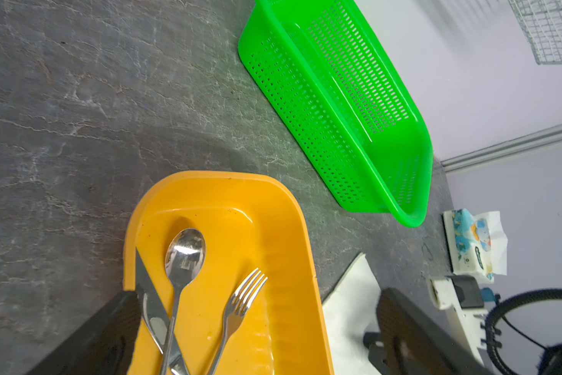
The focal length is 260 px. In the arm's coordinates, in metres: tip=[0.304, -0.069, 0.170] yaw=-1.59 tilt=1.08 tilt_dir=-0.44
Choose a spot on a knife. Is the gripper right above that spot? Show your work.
Knife: at (152, 310)
Where the gripper would land: (130, 303)
Gap right in the image ≈ 0.016 m
Gap up in the image ≈ -0.005 m
Image right, in the arm's axes = (cos(yaw), sin(yaw)) = (cos(-1.59), sin(-1.59)) = (-0.019, -1.000)
Image up, in the arm's axes = (-sin(yaw), cos(yaw)) = (1.000, -0.019)
Move = gap right × image right + gap up × image up = 0.016 × (-0.019, -1.000) + (-0.005) × (1.000, -0.019) = (-0.005, -0.016) m
Target = tip + move = (0.304, -0.069) + (-0.005, -0.016) = (0.299, -0.085) m
Length of the move = √((-0.005)² + (-0.016)²) = 0.017 m
Lined up (within 0.02 m)? 0.017 < 0.02, so yes
